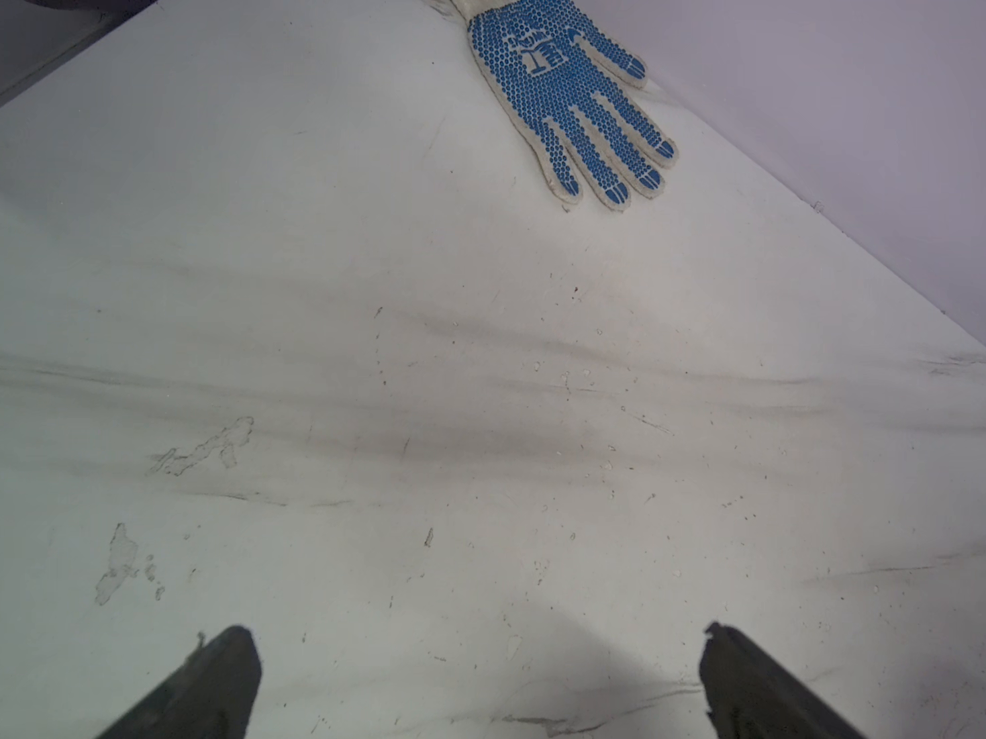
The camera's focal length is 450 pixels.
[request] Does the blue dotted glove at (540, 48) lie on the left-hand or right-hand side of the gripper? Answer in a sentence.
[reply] In the photo, the blue dotted glove at (540, 48) is found to the right of the gripper.
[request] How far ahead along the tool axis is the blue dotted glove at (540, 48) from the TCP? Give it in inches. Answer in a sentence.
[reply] Measured along the approach axis, the fingertips are short of the blue dotted glove at (540, 48) by 14.1 inches.
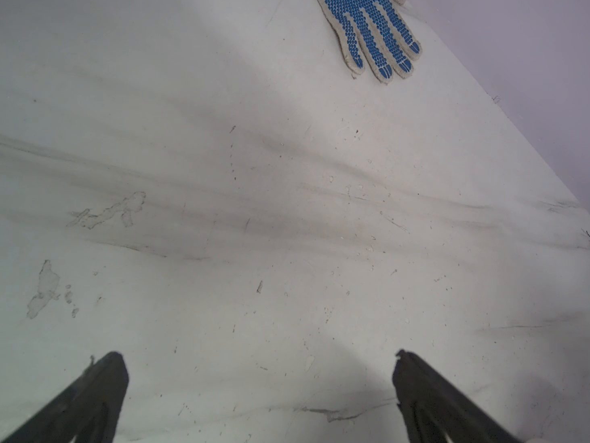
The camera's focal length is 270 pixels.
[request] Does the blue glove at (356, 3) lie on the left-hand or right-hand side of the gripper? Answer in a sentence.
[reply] In the photo, the blue glove at (356, 3) is found to the right of the gripper.
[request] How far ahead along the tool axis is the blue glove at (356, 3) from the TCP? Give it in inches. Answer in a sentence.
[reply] Measured along the approach axis, the fingertips are short of the blue glove at (356, 3) by 12.1 inches.
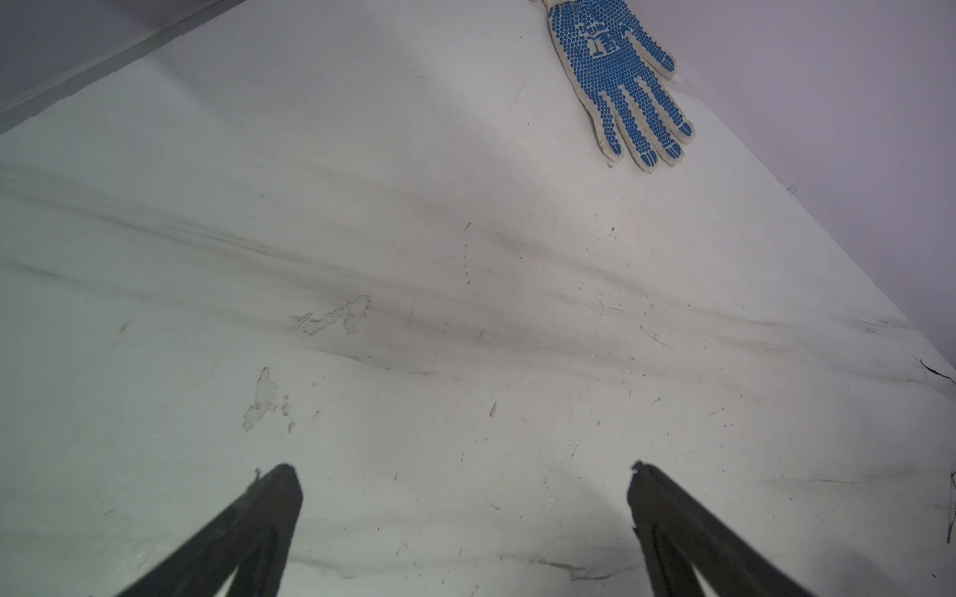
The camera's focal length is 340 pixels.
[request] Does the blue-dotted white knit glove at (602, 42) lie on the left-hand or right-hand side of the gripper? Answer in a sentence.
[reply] In the photo, the blue-dotted white knit glove at (602, 42) is found to the right of the gripper.
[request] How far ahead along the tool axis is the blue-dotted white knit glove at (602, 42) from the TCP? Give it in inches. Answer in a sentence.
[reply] Measured along the approach axis, the fingertips are short of the blue-dotted white knit glove at (602, 42) by 13.1 inches.
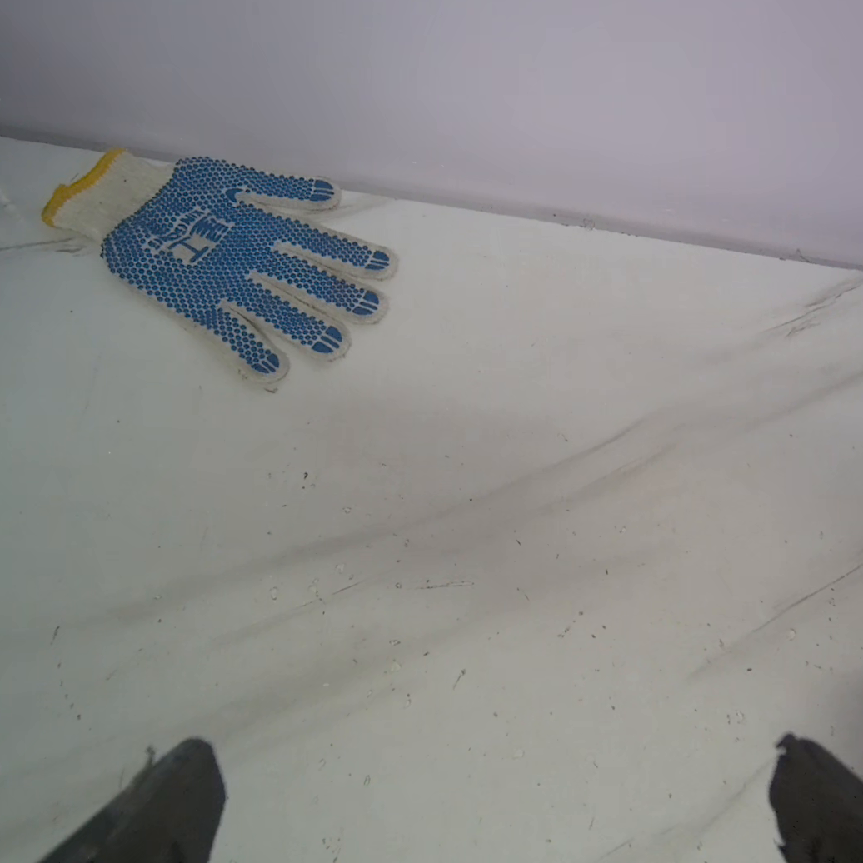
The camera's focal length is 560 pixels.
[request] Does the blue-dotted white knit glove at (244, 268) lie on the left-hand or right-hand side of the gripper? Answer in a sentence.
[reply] In the photo, the blue-dotted white knit glove at (244, 268) is found to the left of the gripper.
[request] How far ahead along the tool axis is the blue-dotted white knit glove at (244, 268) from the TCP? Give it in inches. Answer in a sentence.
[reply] Measured along the approach axis, the fingertips are short of the blue-dotted white knit glove at (244, 268) by 12.4 inches.
